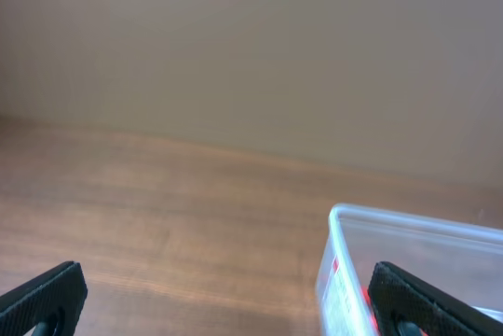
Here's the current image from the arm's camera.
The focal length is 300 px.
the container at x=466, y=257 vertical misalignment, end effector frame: 14.7 cm down
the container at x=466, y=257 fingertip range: 33.2 cm
